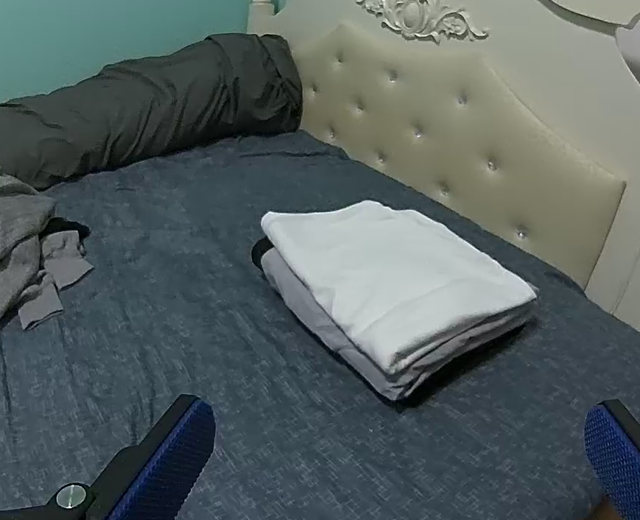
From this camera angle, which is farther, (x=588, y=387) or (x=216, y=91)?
(x=216, y=91)

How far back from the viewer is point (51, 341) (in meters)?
0.56

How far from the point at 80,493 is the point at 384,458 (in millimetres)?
423

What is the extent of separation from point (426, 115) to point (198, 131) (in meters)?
0.59

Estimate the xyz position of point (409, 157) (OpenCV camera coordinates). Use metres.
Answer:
(0.188, -0.220, 0.957)

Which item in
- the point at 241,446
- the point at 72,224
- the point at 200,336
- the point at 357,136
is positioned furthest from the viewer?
the point at 357,136

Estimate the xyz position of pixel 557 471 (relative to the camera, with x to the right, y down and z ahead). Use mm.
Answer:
(251, 234, 415)

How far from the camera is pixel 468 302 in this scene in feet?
1.69

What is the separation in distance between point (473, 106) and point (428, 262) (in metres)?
0.38

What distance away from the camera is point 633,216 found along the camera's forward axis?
1.905ft

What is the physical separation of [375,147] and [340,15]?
0.35 metres

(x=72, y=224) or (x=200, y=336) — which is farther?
(x=72, y=224)

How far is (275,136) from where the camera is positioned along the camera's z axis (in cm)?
123.8

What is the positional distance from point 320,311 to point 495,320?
21.5 cm

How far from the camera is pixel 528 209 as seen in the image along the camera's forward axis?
0.75 m

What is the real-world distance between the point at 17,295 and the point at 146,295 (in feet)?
0.73

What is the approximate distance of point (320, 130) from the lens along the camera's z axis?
1194 mm

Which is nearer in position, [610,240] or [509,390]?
[509,390]

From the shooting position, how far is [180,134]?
1.11 metres

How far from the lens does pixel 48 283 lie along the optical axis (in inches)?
26.00

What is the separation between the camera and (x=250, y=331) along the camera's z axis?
1.989 feet

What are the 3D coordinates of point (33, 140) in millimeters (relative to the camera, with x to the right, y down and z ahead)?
(-677, -271, 890)

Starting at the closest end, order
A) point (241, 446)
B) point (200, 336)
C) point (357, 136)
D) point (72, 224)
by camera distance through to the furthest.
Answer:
point (241, 446) → point (200, 336) → point (72, 224) → point (357, 136)
